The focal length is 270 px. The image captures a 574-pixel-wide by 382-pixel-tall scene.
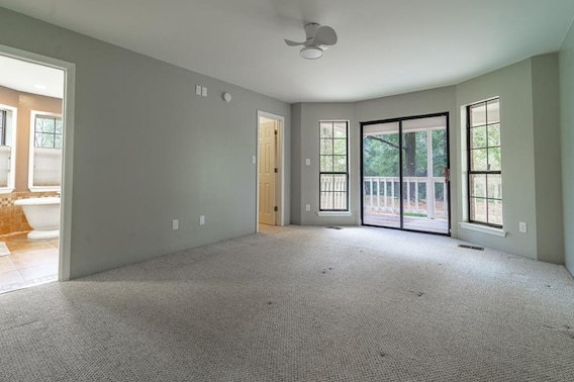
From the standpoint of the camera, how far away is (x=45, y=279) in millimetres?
2769

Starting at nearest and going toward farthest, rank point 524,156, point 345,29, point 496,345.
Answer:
point 496,345 → point 345,29 → point 524,156

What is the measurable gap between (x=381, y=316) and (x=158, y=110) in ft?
10.8

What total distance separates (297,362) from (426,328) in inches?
36.0

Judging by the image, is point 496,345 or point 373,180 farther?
point 373,180

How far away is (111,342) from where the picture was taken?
1.69 m

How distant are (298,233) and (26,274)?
133 inches

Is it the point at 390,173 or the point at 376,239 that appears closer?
the point at 376,239

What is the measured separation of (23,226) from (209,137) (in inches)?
146

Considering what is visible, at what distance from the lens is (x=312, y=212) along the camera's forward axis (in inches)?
214

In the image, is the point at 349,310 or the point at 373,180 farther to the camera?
the point at 373,180

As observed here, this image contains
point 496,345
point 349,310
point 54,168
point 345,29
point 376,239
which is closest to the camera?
point 496,345

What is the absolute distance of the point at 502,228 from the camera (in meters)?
3.49

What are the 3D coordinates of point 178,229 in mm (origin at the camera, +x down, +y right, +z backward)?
(517, -1442, -3672)

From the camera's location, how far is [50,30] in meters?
2.60

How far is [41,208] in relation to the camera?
4.55 meters

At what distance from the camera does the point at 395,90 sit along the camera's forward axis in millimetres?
4498

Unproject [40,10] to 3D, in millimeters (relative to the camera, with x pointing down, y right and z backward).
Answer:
(-1564, -2122, -2402)

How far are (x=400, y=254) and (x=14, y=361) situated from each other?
352 cm

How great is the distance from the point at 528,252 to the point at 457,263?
3.37 ft

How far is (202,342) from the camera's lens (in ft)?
5.49

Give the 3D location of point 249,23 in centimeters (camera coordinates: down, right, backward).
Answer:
(-157, -35, -251)

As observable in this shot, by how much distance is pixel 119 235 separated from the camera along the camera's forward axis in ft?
10.1
